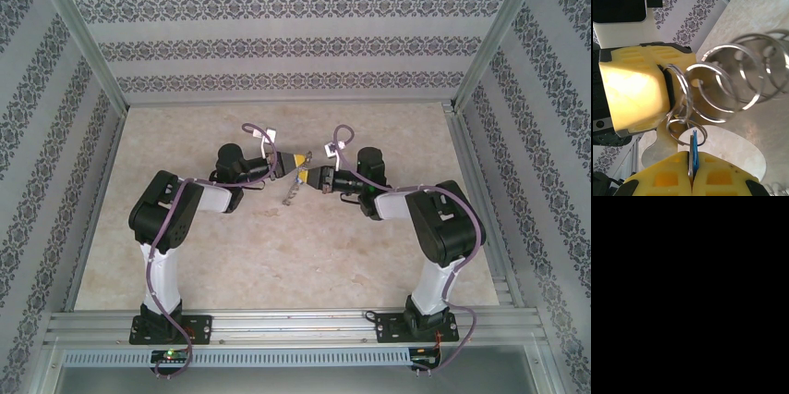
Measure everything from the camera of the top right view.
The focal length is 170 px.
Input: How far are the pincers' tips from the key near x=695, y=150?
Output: 1.0cm
